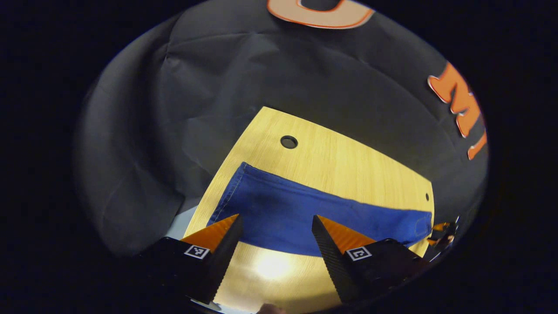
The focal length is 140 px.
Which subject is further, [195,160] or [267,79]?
[195,160]

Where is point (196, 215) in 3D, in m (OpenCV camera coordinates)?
(-0.194, 0.149, 0.266)

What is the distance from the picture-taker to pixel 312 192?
0.368 m

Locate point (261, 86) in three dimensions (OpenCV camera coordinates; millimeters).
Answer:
(-66, -316, 459)

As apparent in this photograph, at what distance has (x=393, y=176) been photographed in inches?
20.00

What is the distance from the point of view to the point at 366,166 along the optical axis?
49.8cm

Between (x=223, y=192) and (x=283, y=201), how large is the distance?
5.95 inches

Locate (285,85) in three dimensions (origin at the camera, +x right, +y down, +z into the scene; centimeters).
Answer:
(2.5, -29.9, 43.0)

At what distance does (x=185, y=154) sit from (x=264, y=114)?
539mm

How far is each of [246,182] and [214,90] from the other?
44.6 centimetres

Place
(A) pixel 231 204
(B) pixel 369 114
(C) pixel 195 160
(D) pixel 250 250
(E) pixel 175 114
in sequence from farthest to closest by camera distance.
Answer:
(C) pixel 195 160, (E) pixel 175 114, (B) pixel 369 114, (A) pixel 231 204, (D) pixel 250 250

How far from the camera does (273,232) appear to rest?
0.926 feet

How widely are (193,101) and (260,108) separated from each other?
12.17 inches

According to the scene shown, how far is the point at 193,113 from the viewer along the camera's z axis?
1.748 feet

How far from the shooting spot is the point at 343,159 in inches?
19.26

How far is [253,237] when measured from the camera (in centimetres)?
26.6

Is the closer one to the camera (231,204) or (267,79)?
(231,204)

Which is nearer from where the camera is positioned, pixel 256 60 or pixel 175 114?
pixel 256 60

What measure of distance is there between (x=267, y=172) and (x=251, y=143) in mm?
131

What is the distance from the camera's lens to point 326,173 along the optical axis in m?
0.431

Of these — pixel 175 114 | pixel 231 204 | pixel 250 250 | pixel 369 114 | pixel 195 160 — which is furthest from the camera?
pixel 195 160

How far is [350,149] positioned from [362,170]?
0.118m

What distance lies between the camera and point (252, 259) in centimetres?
23.4
